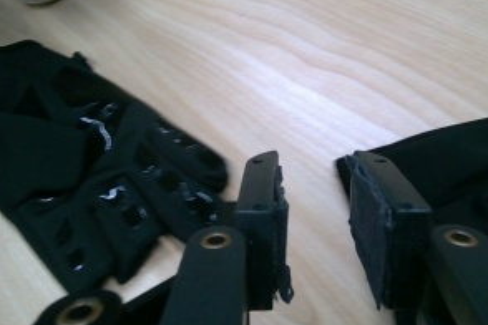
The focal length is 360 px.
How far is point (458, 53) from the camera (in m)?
0.214
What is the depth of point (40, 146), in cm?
20.6
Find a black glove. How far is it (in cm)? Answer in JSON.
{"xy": [100, 179], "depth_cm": 19.0}
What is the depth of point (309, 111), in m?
0.210
